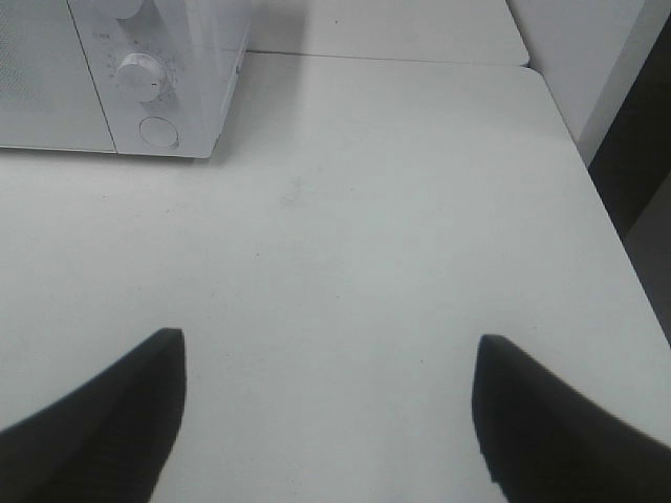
Prompt: If the microwave near column 103, row 75 gets towed away from the middle of the image, which side goes first, right or left?
1) left
2) right
Response: 1)

Prompt: Suppose the round button near column 141, row 73 and a cup placed at the exact middle of the image trade positions. Which way does the cup travel, left or right?
1) left
2) right
Response: 1)

Prompt: Is the microwave near column 103, row 75 neither right of the centre nor in the exact middle of the photo?
1) yes
2) no
Response: 1)

